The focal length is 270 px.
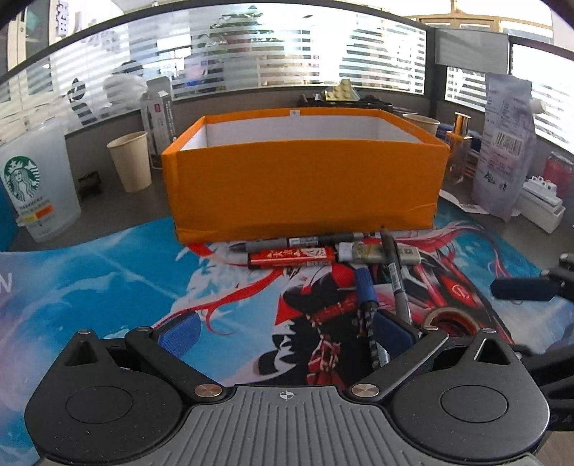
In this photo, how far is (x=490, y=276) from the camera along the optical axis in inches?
8.56

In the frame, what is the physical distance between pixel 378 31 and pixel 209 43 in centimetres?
39.2

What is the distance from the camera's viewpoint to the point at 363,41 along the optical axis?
0.467 metres

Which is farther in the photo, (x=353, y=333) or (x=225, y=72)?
(x=225, y=72)

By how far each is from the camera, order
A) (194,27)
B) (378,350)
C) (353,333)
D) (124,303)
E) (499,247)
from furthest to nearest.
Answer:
(194,27) > (499,247) > (124,303) > (353,333) > (378,350)

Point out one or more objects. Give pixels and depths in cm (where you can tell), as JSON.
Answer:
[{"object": "open orange box", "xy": [305, 183], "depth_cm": 23.5}, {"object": "red can", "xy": [558, 170]}, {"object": "red lighter", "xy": [291, 256], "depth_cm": 23.8}, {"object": "paper cup", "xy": [131, 165], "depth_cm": 37.3}, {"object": "blue-capped marker", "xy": [366, 287], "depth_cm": 20.0}, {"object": "white eraser", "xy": [362, 251], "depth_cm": 24.2}]

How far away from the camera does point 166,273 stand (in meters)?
0.239

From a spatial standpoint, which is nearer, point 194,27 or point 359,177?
point 359,177

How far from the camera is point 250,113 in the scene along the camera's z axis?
36.5 cm

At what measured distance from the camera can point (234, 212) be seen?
250 mm

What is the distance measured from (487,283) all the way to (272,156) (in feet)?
0.788

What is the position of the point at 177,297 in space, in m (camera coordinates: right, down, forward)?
(-0.095, 0.043, 0.214)

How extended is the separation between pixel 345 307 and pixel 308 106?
40.9cm

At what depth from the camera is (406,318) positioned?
0.578ft

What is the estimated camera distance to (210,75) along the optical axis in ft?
1.430

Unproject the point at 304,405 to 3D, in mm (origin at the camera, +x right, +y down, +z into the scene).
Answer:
(4, 36, 54)

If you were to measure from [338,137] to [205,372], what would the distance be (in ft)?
1.242

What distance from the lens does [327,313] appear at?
7.88 inches
